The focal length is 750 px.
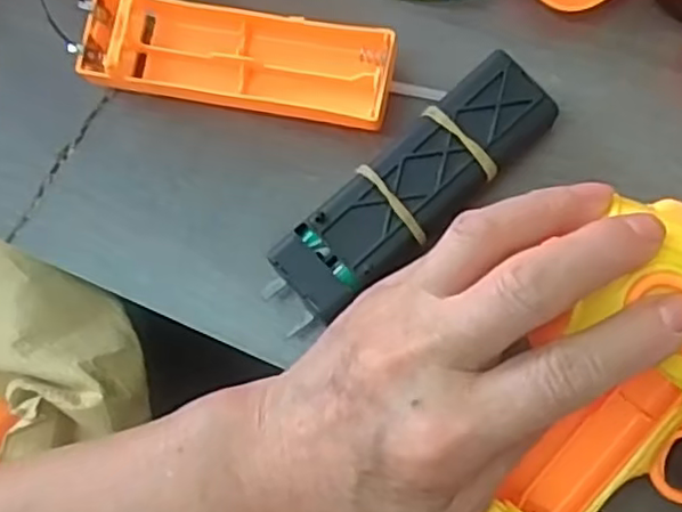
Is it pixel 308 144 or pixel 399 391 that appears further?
pixel 308 144

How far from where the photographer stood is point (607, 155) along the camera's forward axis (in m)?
0.268

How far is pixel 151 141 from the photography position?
0.951 feet

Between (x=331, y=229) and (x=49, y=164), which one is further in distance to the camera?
(x=49, y=164)

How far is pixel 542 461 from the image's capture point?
0.241 m

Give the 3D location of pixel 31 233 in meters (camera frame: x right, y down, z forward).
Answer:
(-0.116, -0.008, 0.290)

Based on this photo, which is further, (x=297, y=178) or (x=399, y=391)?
(x=297, y=178)

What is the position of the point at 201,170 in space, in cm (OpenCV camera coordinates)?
(-5.2, -3.2, 28.6)

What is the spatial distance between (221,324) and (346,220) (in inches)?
2.49

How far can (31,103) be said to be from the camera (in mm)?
297

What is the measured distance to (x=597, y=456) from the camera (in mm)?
237

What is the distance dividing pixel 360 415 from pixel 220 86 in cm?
14.3

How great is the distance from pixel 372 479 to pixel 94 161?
17.0cm

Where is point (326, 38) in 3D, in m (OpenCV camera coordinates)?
(-0.005, -0.078, 0.273)

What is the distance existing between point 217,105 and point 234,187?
0.031m

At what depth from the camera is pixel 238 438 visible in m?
0.227

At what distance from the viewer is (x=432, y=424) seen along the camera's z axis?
0.601ft

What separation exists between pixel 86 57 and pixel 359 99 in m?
0.100

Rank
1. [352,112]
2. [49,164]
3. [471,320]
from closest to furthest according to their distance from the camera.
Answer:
[471,320], [352,112], [49,164]

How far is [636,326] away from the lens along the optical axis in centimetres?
18.8

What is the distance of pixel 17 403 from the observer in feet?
1.005

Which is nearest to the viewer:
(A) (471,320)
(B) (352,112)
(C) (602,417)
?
(A) (471,320)

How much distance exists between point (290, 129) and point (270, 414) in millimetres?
108
